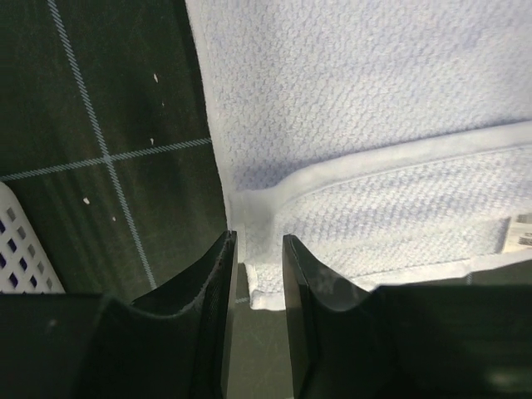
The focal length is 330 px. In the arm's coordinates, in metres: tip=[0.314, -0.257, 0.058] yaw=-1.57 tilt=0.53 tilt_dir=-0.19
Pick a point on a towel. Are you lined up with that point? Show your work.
Towel: at (314, 83)
Spot straight below the gripper: (252, 209)
Gap right in the image ≈ 0.031 m
Gap up in the image ≈ 0.068 m
Image right, in the arm's axes = (cos(yaw), sin(yaw)) = (cos(-1.57), sin(-1.57)) = (0.001, -1.000)
Image up, in the arm's axes = (-sin(yaw), cos(yaw)) = (1.000, 0.001)
Move = gap right * image right + gap up * image up = 0.031 * (0.001, -1.000) + 0.068 * (1.000, 0.001) = (0.068, -0.031) m
Target = tip + move = (0.314, -0.257) + (0.068, -0.031) = (0.382, -0.288) m
Distance to move = sqrt(0.068^2 + (-0.031)^2) = 0.075 m
Lined up (within 0.02 m)? 0.075 >= 0.02, so no
